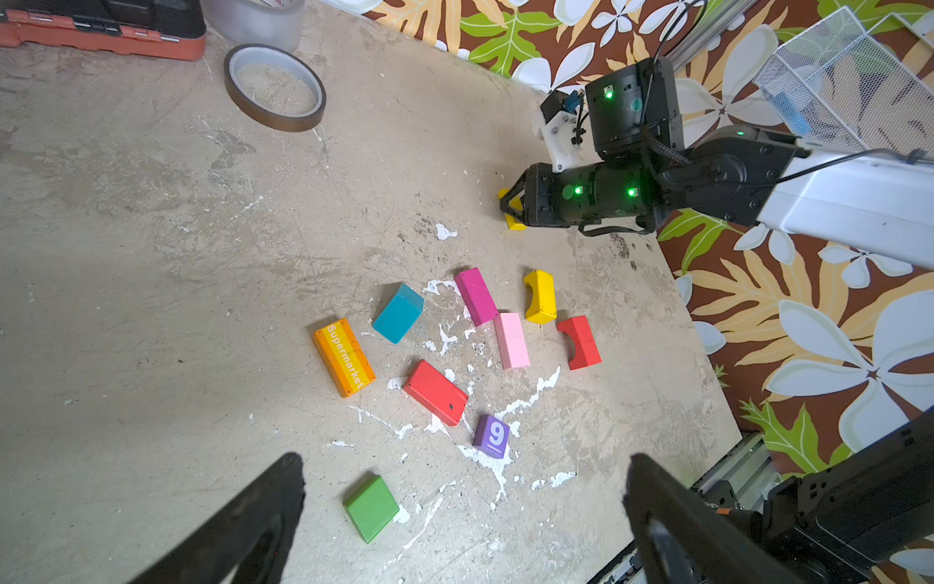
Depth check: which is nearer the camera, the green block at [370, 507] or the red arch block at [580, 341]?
the green block
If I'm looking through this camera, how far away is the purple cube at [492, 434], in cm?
32.2 cm
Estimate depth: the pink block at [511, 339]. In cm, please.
37.8 cm
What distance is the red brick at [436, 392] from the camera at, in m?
0.306 m
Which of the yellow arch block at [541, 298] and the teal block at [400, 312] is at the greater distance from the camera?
the yellow arch block
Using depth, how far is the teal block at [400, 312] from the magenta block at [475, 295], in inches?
3.8 in
